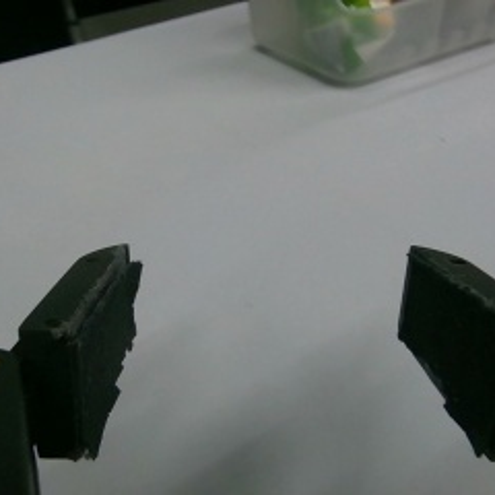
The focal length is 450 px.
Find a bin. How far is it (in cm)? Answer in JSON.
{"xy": [401, 36], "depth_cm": 29.7}
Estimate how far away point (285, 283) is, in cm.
18.2
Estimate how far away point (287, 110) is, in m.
0.292
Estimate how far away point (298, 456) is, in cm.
13.1
